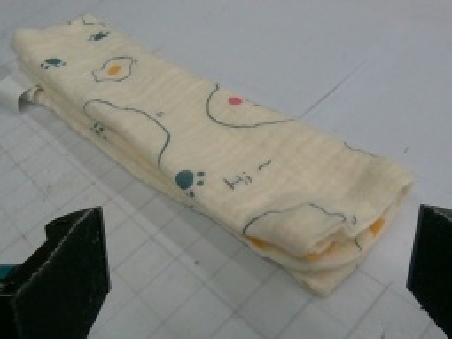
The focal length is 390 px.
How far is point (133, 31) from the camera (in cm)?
32.8
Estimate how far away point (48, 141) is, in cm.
25.5
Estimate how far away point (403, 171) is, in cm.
15.7
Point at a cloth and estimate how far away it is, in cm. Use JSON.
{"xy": [302, 194], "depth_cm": 16.3}
